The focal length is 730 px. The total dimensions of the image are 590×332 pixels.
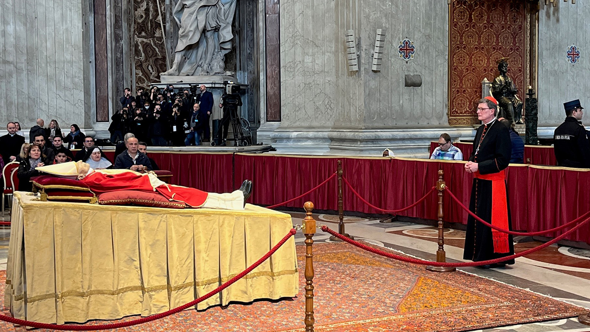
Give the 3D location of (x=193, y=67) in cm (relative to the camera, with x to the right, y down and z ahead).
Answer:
(-246, -238, 1764)

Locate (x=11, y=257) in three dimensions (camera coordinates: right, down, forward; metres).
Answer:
(-2.33, 0.75, 6.00)

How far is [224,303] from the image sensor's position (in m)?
6.02

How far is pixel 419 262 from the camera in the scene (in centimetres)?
587

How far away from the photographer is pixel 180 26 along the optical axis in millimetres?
17688

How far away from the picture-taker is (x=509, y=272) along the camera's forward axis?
24.5 feet

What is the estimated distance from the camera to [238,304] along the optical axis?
6.12 metres

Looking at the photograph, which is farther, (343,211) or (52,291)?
(343,211)

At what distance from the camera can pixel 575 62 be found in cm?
1681

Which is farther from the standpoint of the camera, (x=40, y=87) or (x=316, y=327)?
(x=40, y=87)

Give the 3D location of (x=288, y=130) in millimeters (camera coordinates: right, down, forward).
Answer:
(-137, -755, 15484)

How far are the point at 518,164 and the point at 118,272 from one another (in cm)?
546

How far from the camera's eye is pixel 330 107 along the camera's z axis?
49.3 ft

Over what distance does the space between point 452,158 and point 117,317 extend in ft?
20.6

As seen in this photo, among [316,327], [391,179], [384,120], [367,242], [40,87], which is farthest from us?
[40,87]

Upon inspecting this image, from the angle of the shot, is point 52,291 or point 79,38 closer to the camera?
point 52,291

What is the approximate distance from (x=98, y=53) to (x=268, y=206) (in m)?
8.86

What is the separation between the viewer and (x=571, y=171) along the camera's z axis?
8555 mm

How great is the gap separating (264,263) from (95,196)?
1509 millimetres

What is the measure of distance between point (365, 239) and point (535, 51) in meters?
8.97

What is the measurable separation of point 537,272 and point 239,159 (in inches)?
262

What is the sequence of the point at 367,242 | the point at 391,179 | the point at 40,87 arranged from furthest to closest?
1. the point at 40,87
2. the point at 391,179
3. the point at 367,242

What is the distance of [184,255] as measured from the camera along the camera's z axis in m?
5.95
